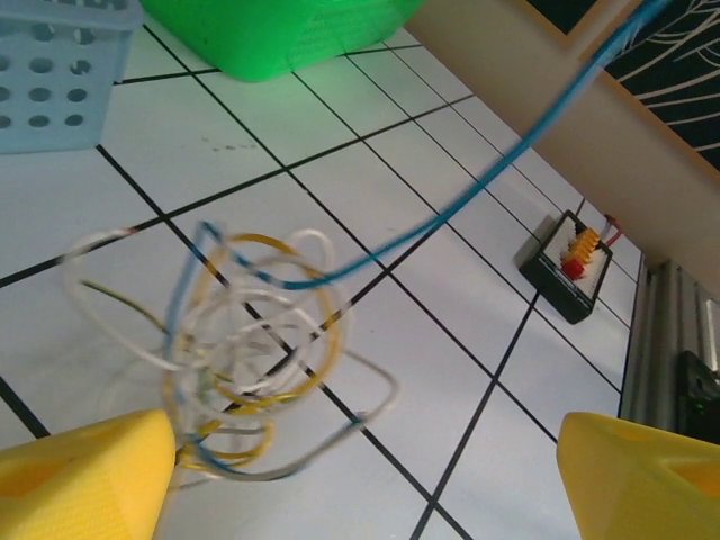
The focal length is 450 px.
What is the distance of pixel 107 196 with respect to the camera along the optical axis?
225 mm

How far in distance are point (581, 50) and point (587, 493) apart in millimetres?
638

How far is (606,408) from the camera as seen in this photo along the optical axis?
1.095ft

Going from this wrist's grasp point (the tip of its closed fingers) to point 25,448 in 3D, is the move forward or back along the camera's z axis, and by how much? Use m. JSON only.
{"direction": "back", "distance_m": 0.020}

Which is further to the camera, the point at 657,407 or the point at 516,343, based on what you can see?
the point at 657,407

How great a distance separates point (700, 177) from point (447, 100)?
34.0cm

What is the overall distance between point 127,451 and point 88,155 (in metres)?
0.209

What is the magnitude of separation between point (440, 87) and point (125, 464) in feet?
1.828

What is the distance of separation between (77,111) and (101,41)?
0.042 metres

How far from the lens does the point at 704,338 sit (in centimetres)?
51.0

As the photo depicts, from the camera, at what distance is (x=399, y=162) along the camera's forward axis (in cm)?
39.2

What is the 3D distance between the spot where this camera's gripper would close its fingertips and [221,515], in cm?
11.0

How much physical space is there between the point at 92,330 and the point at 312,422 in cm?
10.4

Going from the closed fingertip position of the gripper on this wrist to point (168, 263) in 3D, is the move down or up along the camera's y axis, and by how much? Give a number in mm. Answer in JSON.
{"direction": "up", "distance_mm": 39}

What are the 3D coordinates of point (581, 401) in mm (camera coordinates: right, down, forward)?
(163, 94, 323)

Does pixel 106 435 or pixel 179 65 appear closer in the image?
pixel 106 435

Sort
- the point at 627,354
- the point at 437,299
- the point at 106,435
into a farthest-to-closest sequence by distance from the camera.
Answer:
the point at 627,354 > the point at 437,299 > the point at 106,435

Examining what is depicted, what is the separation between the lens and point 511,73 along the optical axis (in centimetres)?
62.2

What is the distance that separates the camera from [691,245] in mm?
594

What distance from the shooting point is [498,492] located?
0.240 meters

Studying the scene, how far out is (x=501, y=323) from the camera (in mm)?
329

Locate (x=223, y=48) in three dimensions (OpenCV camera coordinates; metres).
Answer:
(-0.096, -0.159, 0.314)

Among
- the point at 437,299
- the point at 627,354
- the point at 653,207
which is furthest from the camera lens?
the point at 653,207

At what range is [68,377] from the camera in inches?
6.71

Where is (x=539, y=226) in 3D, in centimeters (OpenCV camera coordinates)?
(18.8, -4.8, 45.9)

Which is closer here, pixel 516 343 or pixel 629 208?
pixel 516 343

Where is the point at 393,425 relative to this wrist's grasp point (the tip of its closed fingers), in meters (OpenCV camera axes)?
(0.017, 0.046, 0.138)
